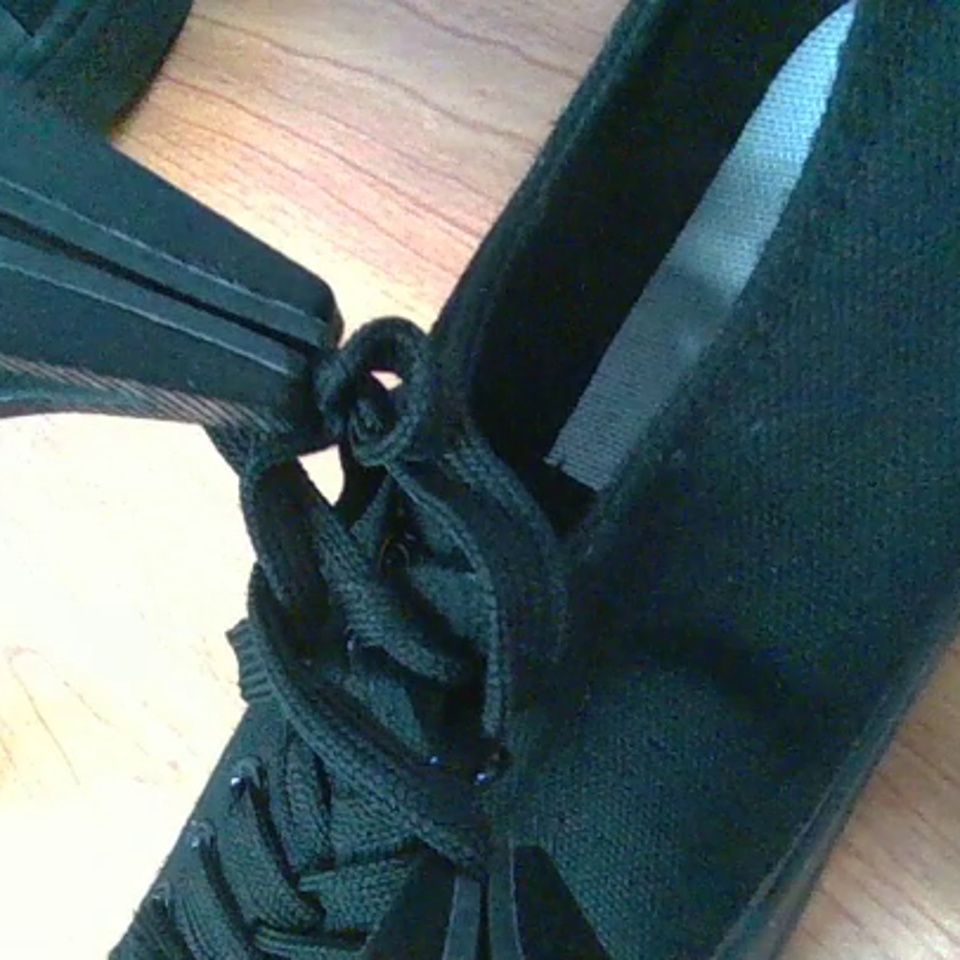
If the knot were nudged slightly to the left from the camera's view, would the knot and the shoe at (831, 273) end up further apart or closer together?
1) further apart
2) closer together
1
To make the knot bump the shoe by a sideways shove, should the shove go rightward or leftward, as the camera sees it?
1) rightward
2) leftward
1
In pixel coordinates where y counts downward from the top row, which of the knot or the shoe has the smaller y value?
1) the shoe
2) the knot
1
